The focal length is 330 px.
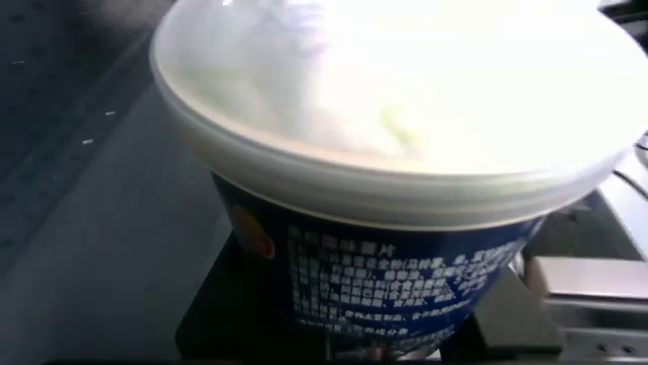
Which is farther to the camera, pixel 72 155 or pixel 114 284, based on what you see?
pixel 72 155

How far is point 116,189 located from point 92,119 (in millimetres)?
94

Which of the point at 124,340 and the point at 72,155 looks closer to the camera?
the point at 124,340

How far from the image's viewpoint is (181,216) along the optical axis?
0.31m

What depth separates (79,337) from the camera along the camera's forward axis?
0.24 metres

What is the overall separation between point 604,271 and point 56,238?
1.910 ft

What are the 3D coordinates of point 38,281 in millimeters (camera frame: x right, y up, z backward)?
(-224, -74, -264)

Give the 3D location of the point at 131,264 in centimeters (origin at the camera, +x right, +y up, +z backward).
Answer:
(-15.8, -6.3, -27.7)

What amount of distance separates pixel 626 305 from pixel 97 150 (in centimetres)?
61.2

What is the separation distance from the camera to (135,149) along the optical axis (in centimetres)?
37.0

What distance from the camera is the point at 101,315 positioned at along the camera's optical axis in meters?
0.25

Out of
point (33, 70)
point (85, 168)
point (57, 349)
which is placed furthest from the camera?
point (85, 168)

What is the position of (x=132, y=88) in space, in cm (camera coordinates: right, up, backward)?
(-24.5, 12.9, -42.9)

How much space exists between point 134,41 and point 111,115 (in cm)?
11.4

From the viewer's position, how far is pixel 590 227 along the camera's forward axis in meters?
0.44

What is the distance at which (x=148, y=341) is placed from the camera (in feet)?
0.78

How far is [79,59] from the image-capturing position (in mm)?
343

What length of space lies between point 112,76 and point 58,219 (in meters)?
0.19

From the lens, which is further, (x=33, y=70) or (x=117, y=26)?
(x=117, y=26)

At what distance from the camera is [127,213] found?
1.021 feet

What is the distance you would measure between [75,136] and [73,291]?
166 mm

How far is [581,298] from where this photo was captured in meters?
0.38

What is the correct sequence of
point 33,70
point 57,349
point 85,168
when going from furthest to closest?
point 85,168 > point 33,70 > point 57,349
